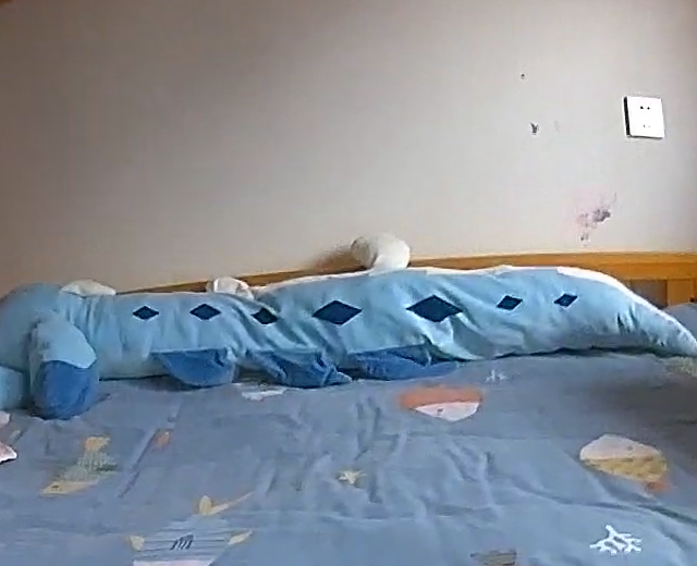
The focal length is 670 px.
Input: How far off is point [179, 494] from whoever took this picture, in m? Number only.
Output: 0.753
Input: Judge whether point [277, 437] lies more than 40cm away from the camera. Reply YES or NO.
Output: YES
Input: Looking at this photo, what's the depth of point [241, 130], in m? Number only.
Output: 1.378
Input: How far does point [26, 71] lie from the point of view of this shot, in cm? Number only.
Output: 137.8
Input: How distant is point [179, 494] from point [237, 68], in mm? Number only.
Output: 946
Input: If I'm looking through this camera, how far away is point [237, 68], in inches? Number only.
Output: 53.9
